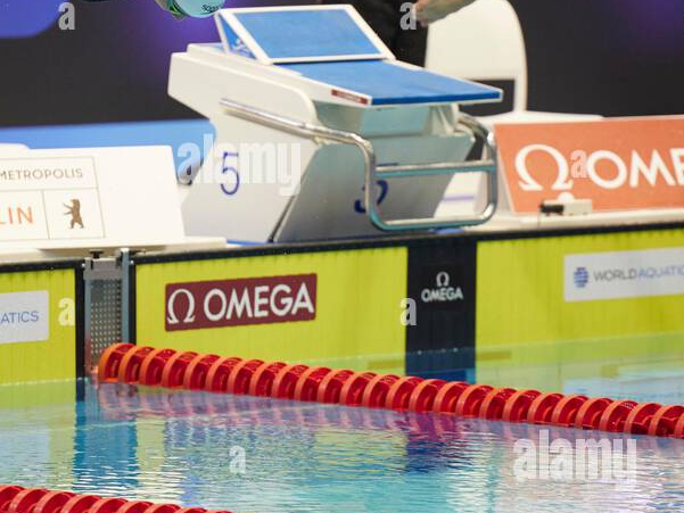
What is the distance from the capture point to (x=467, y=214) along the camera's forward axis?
1941 cm

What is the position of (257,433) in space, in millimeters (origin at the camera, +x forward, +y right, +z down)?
(15526, -278, 586)

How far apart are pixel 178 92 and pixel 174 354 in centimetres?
204

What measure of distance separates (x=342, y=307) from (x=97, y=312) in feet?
3.89

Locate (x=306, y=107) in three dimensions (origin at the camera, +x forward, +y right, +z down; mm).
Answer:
(17763, -133, -563)

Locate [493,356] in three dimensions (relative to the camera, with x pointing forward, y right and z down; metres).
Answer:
(18.58, 0.60, 0.40)

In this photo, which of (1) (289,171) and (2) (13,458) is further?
(1) (289,171)

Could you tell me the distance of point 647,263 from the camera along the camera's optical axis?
19565mm

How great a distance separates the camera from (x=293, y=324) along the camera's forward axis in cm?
1814

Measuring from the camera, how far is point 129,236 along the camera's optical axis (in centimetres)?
1763

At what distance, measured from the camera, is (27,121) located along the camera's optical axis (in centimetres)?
2322

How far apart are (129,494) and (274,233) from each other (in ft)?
16.1

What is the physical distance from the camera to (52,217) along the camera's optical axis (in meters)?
17.5

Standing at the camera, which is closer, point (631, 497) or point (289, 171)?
point (631, 497)

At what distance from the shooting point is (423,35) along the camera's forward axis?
20506 mm

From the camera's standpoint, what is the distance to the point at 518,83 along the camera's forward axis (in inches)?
837

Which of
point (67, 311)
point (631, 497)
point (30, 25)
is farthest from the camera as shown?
point (30, 25)

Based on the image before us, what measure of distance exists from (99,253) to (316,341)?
3.73ft

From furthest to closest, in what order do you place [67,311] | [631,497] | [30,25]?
[30,25], [67,311], [631,497]

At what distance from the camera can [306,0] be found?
24554 mm

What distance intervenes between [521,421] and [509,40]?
541 cm

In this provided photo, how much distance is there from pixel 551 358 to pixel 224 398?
1.98 meters

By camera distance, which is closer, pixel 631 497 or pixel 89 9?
pixel 631 497
